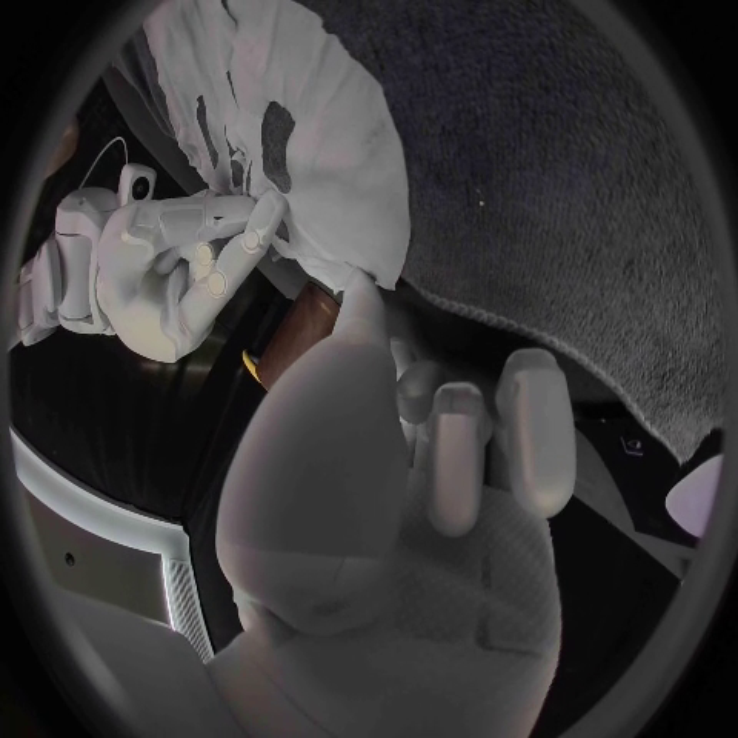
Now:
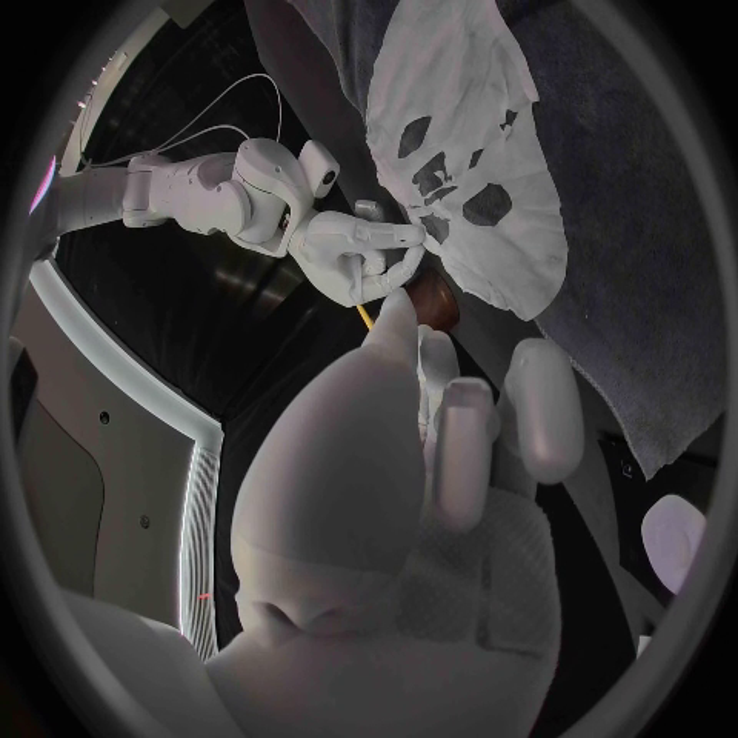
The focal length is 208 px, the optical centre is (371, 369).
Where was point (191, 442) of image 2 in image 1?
[157, 557]
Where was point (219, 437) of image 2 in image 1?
[184, 541]
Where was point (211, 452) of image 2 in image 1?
[180, 560]
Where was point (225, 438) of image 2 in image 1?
[190, 540]
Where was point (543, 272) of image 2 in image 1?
[373, 182]
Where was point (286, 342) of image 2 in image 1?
[223, 415]
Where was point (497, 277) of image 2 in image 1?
[342, 247]
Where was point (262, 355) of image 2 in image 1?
[202, 438]
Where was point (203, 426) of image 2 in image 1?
[165, 536]
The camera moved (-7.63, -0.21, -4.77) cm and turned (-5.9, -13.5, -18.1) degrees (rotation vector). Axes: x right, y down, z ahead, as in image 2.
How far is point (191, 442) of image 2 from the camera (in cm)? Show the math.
In image 1: (157, 557)
Lens distortion: too large to triangulate
Depth by eye ≈ 112.0 cm
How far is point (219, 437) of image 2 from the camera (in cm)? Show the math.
In image 1: (184, 541)
Lens distortion: too large to triangulate
Depth by eye ≈ 130.7 cm
